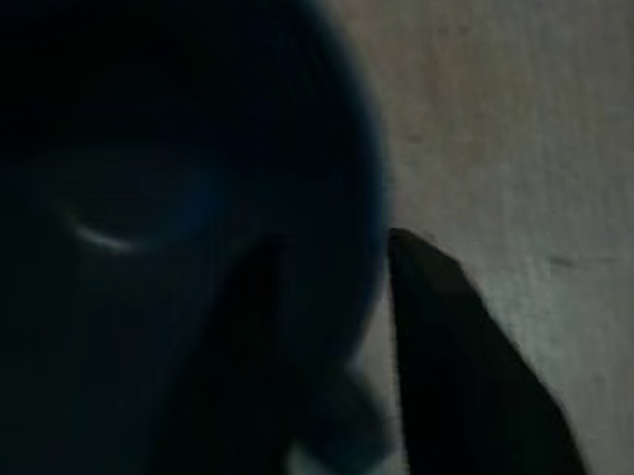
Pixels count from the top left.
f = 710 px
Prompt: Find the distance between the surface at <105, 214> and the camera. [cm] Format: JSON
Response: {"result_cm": 15.5}

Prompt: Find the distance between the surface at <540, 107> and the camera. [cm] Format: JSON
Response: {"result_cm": 17.5}

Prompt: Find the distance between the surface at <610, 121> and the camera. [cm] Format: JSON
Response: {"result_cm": 18.0}

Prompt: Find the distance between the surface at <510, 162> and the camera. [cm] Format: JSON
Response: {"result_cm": 17.8}

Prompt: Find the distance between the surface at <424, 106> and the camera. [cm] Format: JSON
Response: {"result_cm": 16.8}

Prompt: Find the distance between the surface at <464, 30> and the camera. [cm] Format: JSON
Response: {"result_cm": 16.6}

